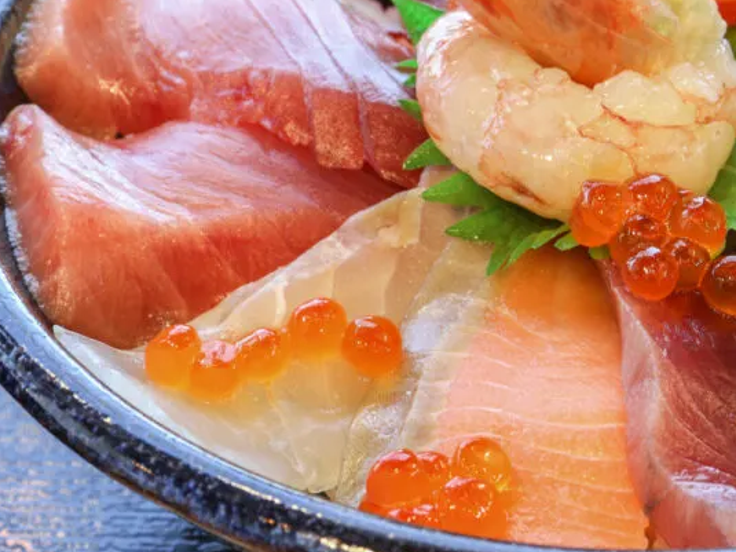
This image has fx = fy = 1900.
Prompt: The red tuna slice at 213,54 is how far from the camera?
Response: 0.237 meters

